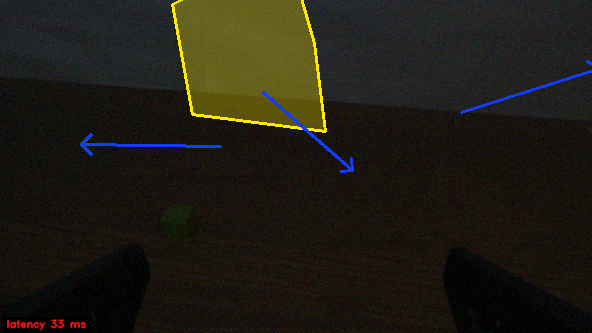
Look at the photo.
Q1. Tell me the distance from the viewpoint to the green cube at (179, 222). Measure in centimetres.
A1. 31.0 cm.

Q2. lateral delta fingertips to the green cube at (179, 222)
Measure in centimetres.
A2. 12.2 cm to the left.

